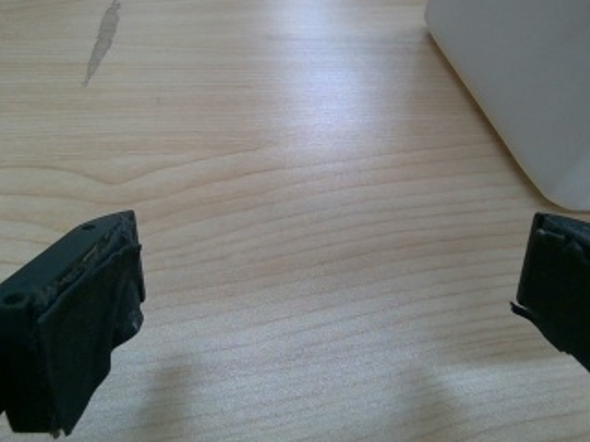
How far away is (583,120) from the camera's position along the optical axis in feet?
0.432

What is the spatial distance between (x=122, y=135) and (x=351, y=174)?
9.6 cm

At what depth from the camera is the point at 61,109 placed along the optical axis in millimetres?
172

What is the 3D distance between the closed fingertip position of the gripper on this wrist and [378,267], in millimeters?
30

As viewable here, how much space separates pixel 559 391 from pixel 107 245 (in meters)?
0.124

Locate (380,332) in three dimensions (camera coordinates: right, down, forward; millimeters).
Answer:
(26, 33, 119)

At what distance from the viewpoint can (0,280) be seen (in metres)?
0.118

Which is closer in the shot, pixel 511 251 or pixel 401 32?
pixel 511 251

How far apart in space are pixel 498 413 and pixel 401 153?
104 millimetres

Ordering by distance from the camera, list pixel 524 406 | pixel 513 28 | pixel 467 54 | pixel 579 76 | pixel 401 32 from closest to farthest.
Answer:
pixel 524 406 < pixel 579 76 < pixel 513 28 < pixel 467 54 < pixel 401 32

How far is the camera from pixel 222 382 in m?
0.106

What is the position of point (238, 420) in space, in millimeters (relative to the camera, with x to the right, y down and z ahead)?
(-14, 51, 101)

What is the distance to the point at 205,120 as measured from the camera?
0.574 ft

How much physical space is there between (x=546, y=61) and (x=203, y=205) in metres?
0.135

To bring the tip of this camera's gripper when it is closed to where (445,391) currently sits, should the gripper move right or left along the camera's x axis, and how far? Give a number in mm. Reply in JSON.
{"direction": "right", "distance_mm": 33}

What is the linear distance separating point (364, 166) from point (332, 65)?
7.8 cm

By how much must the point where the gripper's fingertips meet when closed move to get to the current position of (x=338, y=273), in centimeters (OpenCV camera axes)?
(0.6, 1.1, 1.9)

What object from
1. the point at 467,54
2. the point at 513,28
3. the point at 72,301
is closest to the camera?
the point at 72,301

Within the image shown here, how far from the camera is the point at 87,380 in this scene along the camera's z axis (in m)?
0.068

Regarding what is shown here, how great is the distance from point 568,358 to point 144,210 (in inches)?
5.64

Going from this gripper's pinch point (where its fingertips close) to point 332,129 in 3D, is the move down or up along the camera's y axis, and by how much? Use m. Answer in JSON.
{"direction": "up", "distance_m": 0.047}

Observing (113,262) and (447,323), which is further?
(447,323)

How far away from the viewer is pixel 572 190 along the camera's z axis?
0.145 m

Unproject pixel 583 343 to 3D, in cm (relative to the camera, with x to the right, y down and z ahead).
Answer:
(5.5, 2.3, 7.6)

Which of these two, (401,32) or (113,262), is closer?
(113,262)

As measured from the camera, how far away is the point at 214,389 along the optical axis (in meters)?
0.105

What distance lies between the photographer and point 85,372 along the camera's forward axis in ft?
0.221
